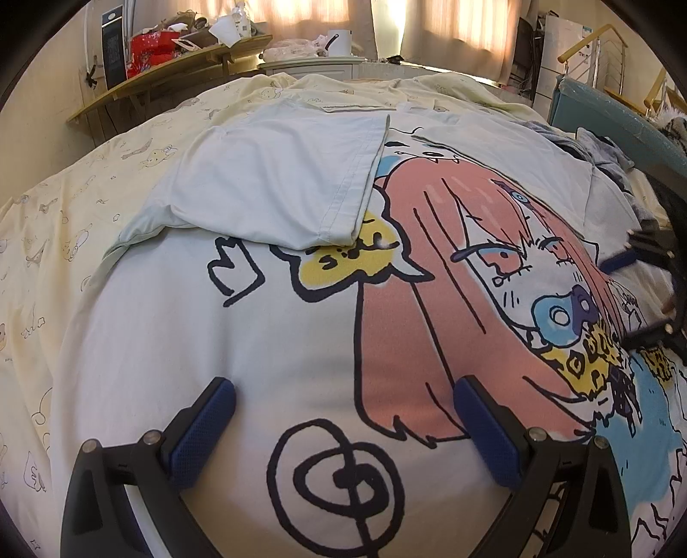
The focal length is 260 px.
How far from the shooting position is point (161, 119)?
398 millimetres

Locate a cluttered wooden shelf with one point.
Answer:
(172, 69)

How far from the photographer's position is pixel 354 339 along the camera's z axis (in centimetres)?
10.9

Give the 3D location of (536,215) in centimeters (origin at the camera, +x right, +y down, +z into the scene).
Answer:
(15.5, -6.6, 16.6)

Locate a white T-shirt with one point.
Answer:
(180, 326)

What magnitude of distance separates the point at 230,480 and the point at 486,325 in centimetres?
13.0

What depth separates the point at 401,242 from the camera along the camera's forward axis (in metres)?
0.139

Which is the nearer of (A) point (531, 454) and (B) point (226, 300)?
(A) point (531, 454)

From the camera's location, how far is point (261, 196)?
161 millimetres

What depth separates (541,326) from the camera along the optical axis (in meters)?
0.111

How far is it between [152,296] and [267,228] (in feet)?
0.273

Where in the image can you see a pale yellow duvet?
[65,223]

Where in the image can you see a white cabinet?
(314, 65)

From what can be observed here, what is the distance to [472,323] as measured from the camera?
0.113 m

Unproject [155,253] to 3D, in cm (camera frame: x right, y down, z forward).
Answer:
(-13.4, -3.1, 15.0)

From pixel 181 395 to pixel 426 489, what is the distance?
11.0cm

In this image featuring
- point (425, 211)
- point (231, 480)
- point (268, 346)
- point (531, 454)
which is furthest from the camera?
point (425, 211)

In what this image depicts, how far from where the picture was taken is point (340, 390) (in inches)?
3.84

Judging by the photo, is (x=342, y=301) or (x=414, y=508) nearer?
(x=414, y=508)

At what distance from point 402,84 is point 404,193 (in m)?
0.582

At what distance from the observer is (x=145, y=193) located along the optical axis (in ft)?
0.685
